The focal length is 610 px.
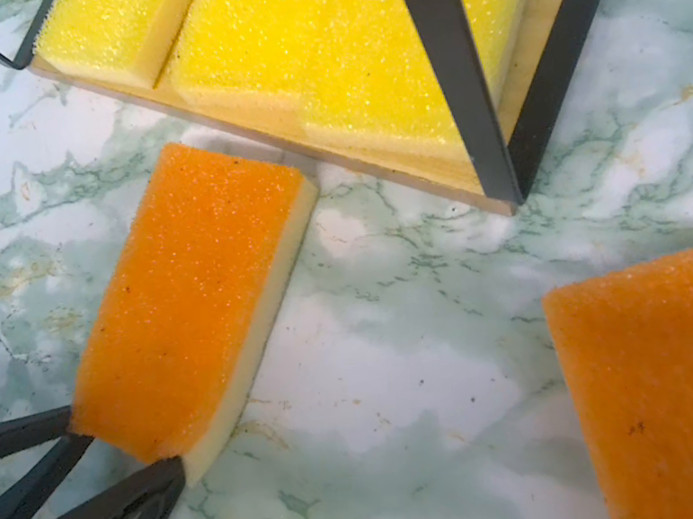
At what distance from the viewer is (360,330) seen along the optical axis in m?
0.222

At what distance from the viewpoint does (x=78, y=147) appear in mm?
310

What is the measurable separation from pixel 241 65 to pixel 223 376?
0.116m

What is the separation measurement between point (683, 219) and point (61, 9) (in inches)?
11.31

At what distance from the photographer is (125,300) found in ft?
0.784

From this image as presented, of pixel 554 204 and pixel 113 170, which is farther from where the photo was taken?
pixel 113 170

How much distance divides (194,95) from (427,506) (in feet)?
0.586

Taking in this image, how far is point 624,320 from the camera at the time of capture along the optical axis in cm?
17.3

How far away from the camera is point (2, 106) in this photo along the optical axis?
0.348 m

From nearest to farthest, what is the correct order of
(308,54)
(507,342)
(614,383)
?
(614,383)
(507,342)
(308,54)

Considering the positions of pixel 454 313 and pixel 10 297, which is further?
pixel 10 297

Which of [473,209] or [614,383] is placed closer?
[614,383]

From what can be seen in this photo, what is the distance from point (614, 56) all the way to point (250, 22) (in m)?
0.138

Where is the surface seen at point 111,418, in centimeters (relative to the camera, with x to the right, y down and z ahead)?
(-8.9, 5.7, 22.5)

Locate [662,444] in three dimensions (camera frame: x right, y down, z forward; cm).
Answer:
(8.1, 4.5, 16.1)

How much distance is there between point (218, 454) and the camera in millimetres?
228

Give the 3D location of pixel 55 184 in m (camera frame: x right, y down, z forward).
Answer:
(-0.153, -0.037, 0.309)

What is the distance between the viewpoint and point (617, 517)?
160mm

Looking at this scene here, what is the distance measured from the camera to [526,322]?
0.664 ft

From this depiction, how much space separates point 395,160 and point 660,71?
0.093m

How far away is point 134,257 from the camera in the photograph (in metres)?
0.244

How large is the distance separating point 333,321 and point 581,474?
0.308 ft

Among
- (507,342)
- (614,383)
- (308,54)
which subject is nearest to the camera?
(614,383)
